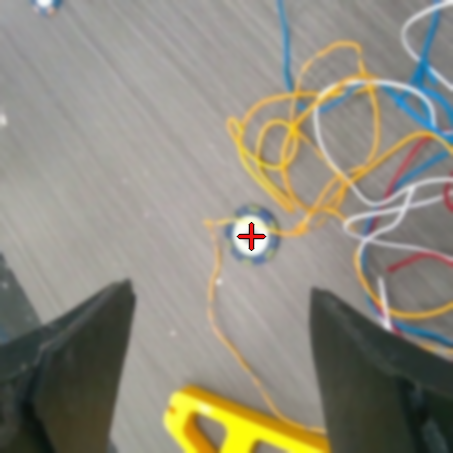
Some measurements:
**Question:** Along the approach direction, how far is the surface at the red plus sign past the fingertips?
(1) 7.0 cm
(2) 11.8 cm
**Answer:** 2

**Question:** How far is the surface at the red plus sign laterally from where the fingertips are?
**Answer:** Right by 1.8 cm

